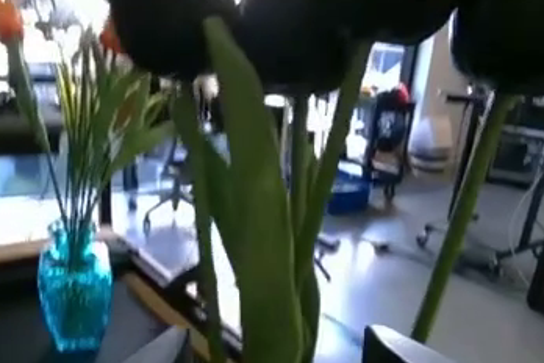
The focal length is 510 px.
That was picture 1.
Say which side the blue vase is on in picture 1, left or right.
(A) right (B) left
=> B
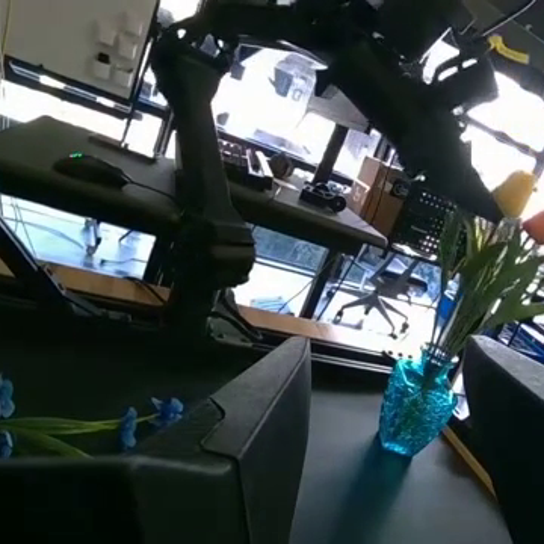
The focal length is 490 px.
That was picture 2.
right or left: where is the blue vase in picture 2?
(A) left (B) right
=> B
